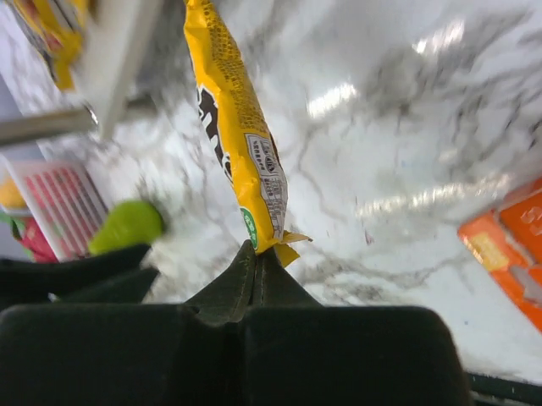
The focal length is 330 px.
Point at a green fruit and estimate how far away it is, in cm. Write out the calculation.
Pixel: (134, 223)
Edges: (100, 230), (161, 217)
Apparent size = sqrt((161 - 100)**2 + (230 - 217)**2) = 62 px
Physical size ~ 7.6 cm
Distance from the camera = focal length * physical size / apparent size = 330 * 7.6 / 62 = 40.5 cm
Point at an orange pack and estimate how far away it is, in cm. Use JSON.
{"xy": [503, 237], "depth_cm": 17.3}
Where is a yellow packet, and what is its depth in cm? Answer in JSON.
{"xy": [230, 110], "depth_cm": 12.2}
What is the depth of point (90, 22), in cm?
25.3
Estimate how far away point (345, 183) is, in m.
0.238
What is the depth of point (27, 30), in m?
0.277
